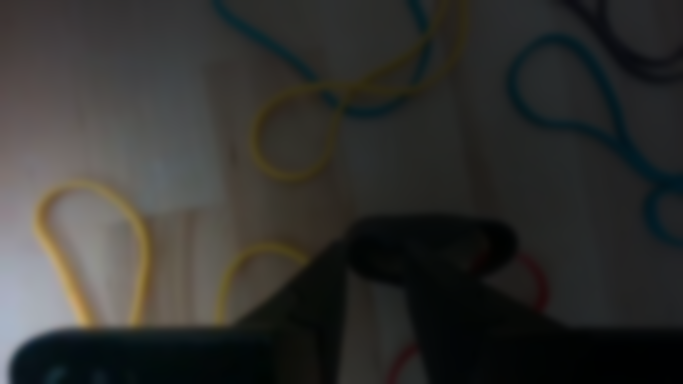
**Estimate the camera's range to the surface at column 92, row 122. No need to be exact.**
~11 centimeters

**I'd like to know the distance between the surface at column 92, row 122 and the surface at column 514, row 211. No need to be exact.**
~15 centimeters

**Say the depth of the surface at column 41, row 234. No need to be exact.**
~11 centimeters

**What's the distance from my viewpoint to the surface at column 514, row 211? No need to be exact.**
~13 centimeters

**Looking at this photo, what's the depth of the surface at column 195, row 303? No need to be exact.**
~12 centimeters

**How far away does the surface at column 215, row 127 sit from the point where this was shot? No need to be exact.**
~12 centimeters

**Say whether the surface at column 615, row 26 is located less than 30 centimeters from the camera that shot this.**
yep

